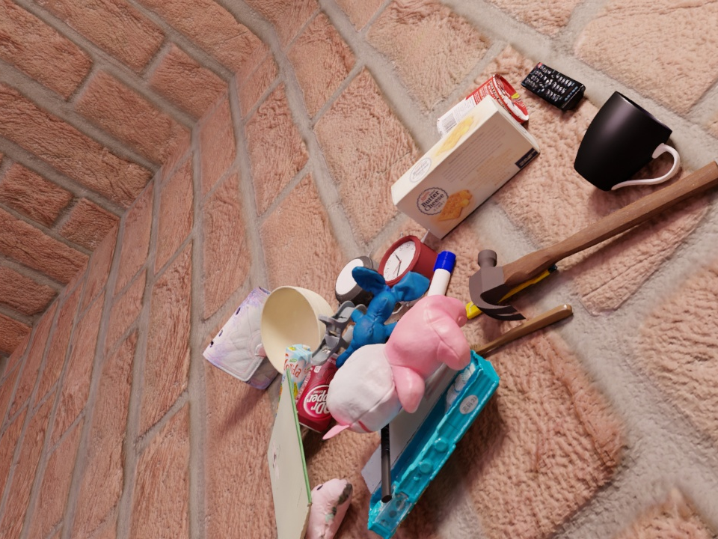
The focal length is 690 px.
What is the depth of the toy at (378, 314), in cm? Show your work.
Edges: (358, 266), (340, 367)
True size ~ 14.4 cm
Size in the image = sqrt((358 - 340)**2 + (367 - 266)**2) = 103 px
Distance from the camera = focal length * true size / size in the image = 690 * 14.4 / 103 = 96.5 cm
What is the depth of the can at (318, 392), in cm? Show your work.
Edges: (329, 357), (321, 433)
True size ~ 11.5 cm
Size in the image = sqrt((329 - 321)**2 + (433 - 357)**2) = 76 px
Distance from the camera = focal length * true size / size in the image = 690 * 11.5 / 76 = 104.4 cm
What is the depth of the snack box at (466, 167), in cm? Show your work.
Edges: (411, 218), (516, 121)
True size ~ 21.4 cm
Size in the image = sqrt((516 - 411)**2 + (218 - 121)**2) = 143 px
Distance from the camera = focal length * true size / size in the image = 690 * 21.4 / 143 = 103.3 cm
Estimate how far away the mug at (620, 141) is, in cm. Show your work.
Edges: (590, 122), (672, 176)
True size ~ 11.7 cm
Size in the image = sqrt((672 - 590)**2 + (176 - 122)**2) = 98 px
Distance from the camera = focal length * true size / size in the image = 690 * 11.7 / 98 = 82.4 cm
